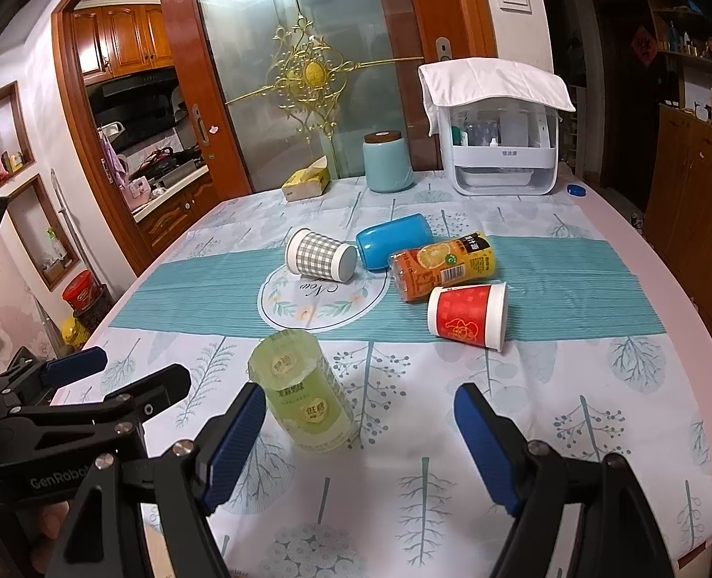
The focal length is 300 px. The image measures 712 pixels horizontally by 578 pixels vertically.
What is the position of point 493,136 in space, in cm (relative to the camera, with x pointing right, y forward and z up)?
(27.7, 51.3, 31.7)

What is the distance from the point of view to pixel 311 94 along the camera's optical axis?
2.331 ft

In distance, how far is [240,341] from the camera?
0.379m

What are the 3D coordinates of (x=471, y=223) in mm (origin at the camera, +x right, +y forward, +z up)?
(207, 506, 121)

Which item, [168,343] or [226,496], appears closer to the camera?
[226,496]

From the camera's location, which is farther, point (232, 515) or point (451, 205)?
point (451, 205)

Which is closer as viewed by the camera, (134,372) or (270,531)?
(270,531)

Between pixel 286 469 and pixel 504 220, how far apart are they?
1.696ft

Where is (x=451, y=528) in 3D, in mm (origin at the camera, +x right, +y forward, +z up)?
(73, 166, -181)

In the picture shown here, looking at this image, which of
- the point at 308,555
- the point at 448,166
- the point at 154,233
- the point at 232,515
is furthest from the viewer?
the point at 154,233

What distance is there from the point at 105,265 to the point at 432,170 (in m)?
1.740

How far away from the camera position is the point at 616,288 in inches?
12.19

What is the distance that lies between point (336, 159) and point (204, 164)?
4.991 ft

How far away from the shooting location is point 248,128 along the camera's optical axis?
798 mm

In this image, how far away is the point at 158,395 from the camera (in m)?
0.110

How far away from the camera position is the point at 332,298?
0.410 m

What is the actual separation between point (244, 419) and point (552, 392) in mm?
276

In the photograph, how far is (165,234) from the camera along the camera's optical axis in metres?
1.438

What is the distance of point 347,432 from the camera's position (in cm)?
23.8

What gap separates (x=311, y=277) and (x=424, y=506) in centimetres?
35.4

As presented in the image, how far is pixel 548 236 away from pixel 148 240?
169.6 centimetres

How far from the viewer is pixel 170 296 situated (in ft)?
1.684

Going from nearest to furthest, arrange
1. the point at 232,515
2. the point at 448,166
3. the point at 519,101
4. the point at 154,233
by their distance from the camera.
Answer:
the point at 232,515 → the point at 519,101 → the point at 448,166 → the point at 154,233
